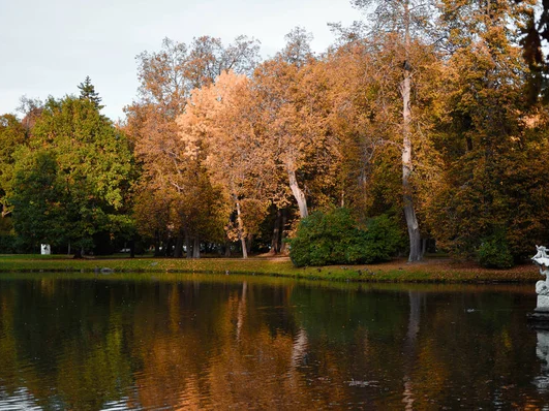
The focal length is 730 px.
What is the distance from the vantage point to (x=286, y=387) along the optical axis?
13.6m

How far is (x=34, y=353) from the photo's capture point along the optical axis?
17.4m

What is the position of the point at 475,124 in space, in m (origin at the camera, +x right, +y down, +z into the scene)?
(10.92, -4.42, 39.53)

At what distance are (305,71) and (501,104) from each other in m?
14.5

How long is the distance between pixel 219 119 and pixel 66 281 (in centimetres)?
1632

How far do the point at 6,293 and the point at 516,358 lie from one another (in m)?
24.8

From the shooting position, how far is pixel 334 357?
1659 centimetres

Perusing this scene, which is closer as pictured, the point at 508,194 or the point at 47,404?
the point at 47,404

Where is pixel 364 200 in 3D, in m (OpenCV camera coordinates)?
(5.29, -0.27, 42.75)

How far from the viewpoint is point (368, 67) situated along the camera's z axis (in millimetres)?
41189

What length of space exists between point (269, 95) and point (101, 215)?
17.8 m

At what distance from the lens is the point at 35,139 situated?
61.8m

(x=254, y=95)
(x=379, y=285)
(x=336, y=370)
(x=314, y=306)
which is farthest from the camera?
(x=254, y=95)

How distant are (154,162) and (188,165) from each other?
11.1ft

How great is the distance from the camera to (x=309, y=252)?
4491 cm

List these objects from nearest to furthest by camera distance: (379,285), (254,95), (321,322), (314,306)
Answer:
(321,322) < (314,306) < (379,285) < (254,95)

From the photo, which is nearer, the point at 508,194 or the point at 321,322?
the point at 321,322

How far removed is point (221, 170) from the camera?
51236 millimetres

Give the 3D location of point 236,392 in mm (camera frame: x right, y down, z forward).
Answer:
(-694, 3403, 13220)

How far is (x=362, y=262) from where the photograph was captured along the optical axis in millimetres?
44532

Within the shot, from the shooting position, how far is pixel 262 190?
169ft

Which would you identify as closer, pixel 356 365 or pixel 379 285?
pixel 356 365

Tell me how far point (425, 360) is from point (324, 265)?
94.4ft
